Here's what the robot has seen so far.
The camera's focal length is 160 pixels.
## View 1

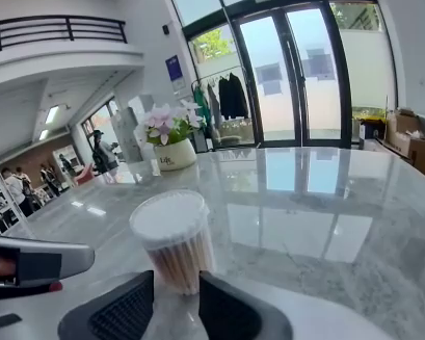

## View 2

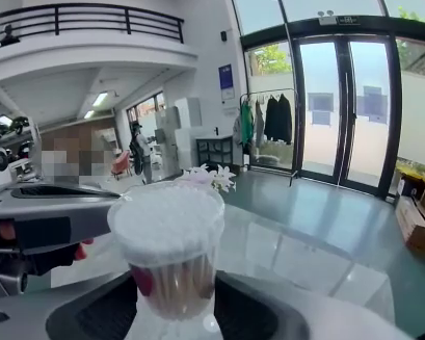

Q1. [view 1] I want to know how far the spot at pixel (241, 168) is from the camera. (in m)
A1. About 0.36 metres.

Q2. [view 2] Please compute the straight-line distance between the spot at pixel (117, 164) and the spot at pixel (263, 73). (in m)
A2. Roughly 4.38 metres in a straight line.

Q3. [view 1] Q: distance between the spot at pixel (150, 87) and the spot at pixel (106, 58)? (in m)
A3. ~1.12 metres

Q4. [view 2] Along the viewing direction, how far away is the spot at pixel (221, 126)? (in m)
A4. That's 3.33 metres.

